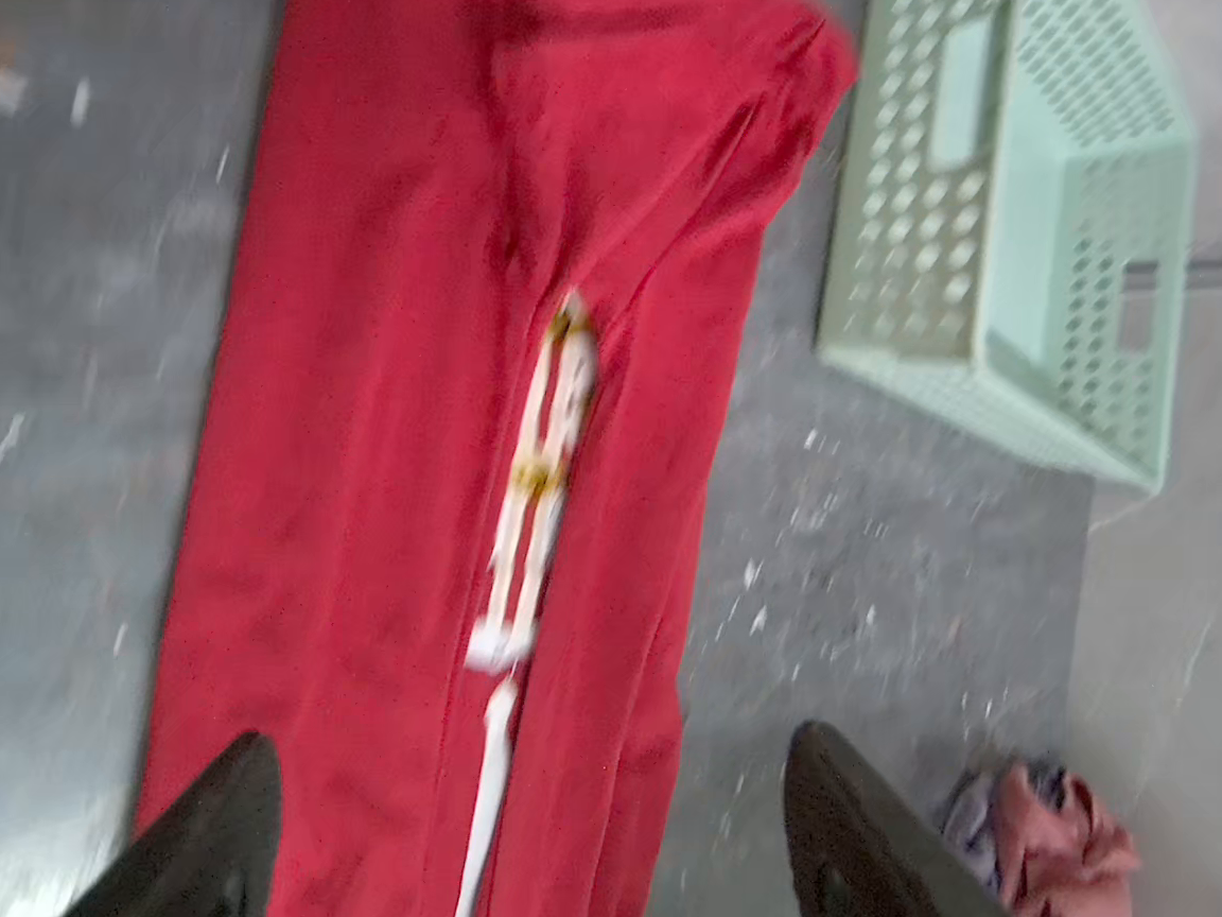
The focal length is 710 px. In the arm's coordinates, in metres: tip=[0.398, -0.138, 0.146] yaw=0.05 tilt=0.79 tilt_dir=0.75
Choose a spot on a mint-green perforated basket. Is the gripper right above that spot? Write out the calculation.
Mint-green perforated basket: at (921, 206)
Going straight down, the gripper lands at: (243, 578)
Gap right in the picture: about 0.289 m
Gap up in the picture: about 0.126 m
Picture right, in the arm's axes = (cos(yaw), sin(yaw)) = (cos(0.05), sin(0.05)) = (0.999, 0.050)
Picture up, in the arm's axes = (-sin(yaw), cos(yaw)) = (-0.050, 0.999)
Move = gap right * picture right + gap up * picture up = 0.289 * (0.999, 0.050) + 0.126 * (-0.050, 0.999) = (0.282, 0.140) m
Goal = tip + move = (0.398, -0.138) + (0.282, 0.140) = (0.680, 0.002) m
Length of the move = sqrt(0.282^2 + 0.140^2) = 0.315 m
Lined up (within 0.02 m)? 0.315 >= 0.02, so no
